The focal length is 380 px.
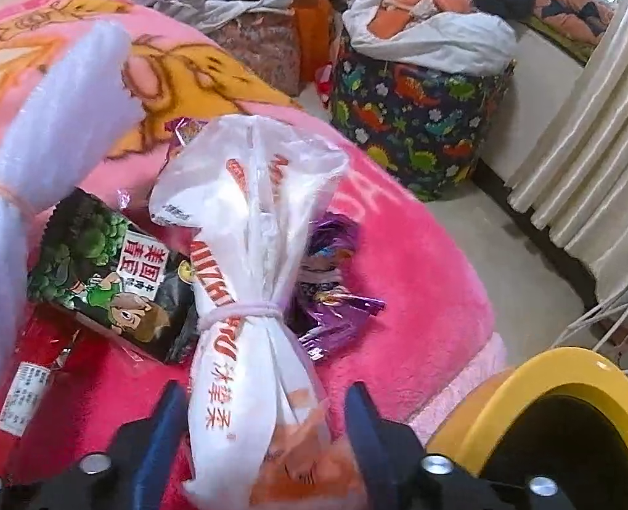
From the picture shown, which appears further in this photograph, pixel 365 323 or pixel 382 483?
pixel 365 323

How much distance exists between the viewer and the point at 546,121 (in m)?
1.026

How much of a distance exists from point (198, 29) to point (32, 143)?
1.147 metres

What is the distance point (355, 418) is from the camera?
0.332ft

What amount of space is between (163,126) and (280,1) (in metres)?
1.209

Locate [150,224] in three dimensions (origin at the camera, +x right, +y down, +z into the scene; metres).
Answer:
(-0.078, -0.016, 0.170)

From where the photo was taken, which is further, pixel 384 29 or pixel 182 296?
pixel 384 29

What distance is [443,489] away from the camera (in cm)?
6.4

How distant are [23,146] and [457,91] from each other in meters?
0.977

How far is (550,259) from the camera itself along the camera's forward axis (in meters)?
1.180

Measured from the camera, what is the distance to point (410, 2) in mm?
835

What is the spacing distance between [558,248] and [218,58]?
127.0 cm

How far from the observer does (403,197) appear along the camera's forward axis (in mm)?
250

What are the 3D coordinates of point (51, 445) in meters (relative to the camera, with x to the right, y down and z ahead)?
(-0.091, 0.065, 0.096)

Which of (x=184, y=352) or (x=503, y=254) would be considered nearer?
(x=184, y=352)

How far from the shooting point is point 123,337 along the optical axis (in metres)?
0.121

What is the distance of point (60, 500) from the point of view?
50 millimetres

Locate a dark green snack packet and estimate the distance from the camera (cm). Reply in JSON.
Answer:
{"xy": [108, 275], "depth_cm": 12.8}

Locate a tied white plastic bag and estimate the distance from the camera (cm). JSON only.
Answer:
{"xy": [262, 324], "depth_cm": 11.0}
